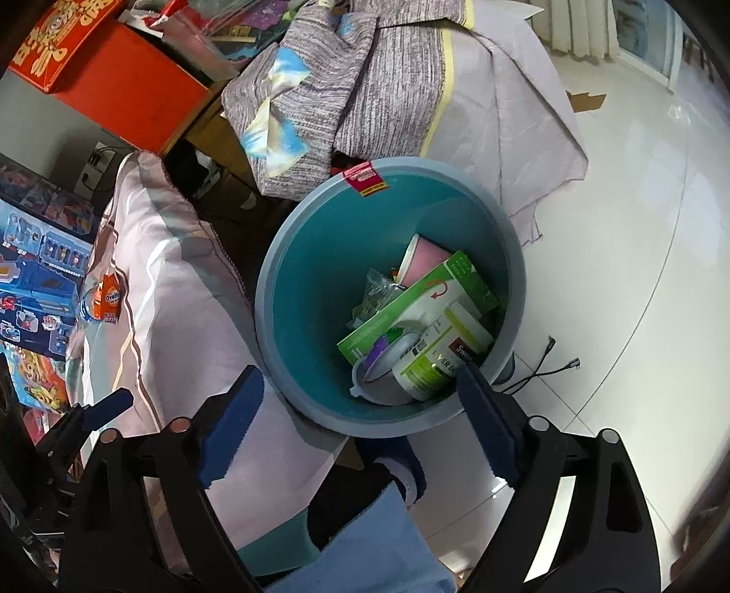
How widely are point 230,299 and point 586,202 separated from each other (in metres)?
0.760

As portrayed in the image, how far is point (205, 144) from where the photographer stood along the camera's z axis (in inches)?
18.23

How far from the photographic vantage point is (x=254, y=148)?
294 mm

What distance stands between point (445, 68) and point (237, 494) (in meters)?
0.408

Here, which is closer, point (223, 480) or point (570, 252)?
point (223, 480)

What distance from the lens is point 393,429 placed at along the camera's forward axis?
173 millimetres

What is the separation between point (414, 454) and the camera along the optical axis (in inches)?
20.25

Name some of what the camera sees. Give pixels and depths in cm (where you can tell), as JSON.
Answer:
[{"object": "red box", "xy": [114, 68]}, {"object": "green-and-white bottle", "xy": [437, 365], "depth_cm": 22.7}, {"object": "pink cup", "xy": [424, 259], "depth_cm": 30.6}, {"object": "cable", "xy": [549, 346]}, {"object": "green carton", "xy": [424, 297], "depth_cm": 27.0}, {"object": "teal trash bin", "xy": [292, 256], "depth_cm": 27.9}]

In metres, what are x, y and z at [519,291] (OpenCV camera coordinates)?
(0.100, -0.001, 0.157)

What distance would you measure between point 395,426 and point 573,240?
606mm

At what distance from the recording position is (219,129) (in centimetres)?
46.1

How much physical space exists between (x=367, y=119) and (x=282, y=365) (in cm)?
23.8

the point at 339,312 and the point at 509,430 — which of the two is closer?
the point at 509,430

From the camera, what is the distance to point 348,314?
1.239 ft

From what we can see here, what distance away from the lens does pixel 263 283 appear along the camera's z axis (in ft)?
0.848

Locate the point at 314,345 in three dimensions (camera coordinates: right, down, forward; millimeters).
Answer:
(-51, 56, 300)

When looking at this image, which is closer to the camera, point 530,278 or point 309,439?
point 309,439

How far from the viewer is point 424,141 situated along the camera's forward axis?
0.267 m
